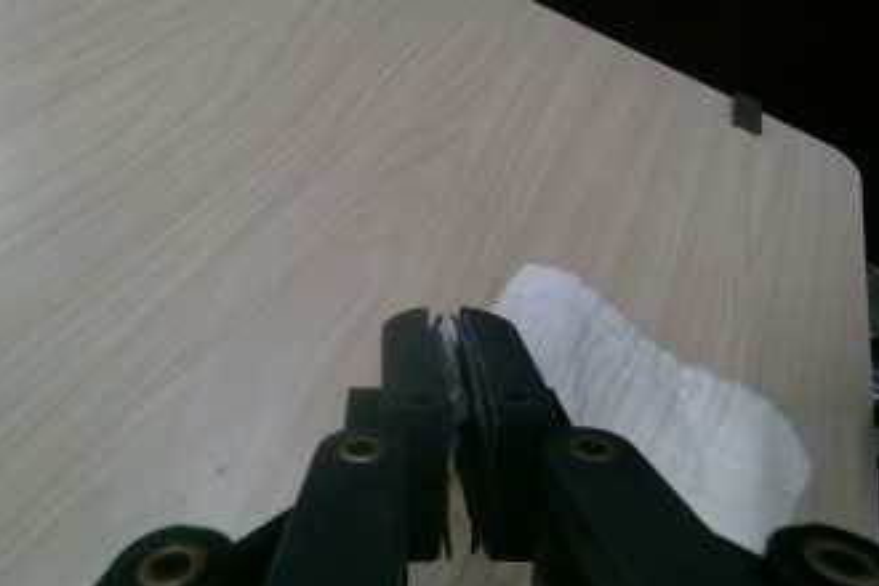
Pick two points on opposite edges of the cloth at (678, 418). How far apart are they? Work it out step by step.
Actual span ~ 14.3 cm
Opposite edges: (507, 286), (792, 505)
Span in pixels = sqrt((792 - 507)**2 + (505 - 286)**2) = 359 px
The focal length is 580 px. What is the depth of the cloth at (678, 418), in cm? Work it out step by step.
Depth = focal length * actual span / span in pixels = 580 * 14.3 / 359 = 23.1 cm
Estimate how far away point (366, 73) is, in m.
0.336
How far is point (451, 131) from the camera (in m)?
0.322
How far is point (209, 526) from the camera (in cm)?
17.9
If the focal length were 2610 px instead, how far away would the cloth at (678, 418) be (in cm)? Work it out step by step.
Depth = focal length * actual span / span in pixels = 2610 * 14.3 / 359 = 104.0 cm
